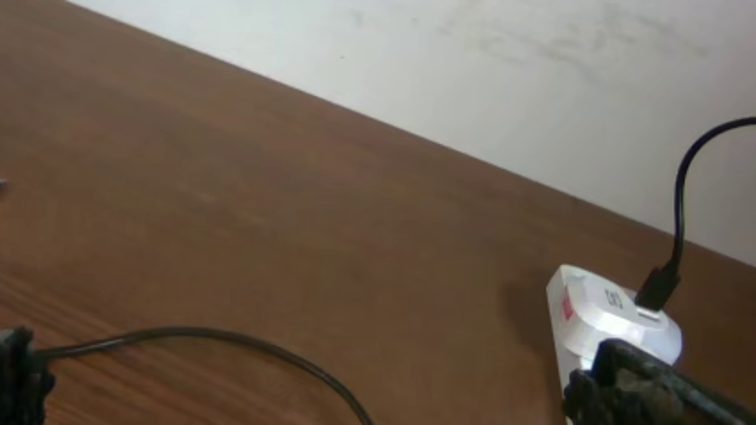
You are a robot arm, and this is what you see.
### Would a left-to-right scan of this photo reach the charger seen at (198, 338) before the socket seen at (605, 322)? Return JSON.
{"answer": "yes"}

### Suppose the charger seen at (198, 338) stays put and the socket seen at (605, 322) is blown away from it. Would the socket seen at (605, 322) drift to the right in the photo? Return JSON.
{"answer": "yes"}

